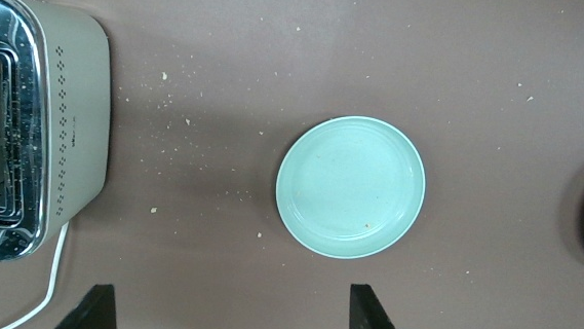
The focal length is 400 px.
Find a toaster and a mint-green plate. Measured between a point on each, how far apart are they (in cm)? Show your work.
Toaster: at (20, 65), depth ≈ 32.8 cm
Mint-green plate: at (350, 184), depth ≈ 54.2 cm
Gap in the image plane ≈ 34.5 cm
Depth gap = 54.2 - 32.8 = 21.4 cm
Total distance = sqrt(gap in the image plane^2 + depth gap^2) = sqrt(34.5^2 + 21.4^2) = 40.6 cm
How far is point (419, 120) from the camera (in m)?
0.530
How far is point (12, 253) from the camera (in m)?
0.367
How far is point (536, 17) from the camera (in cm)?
50.3
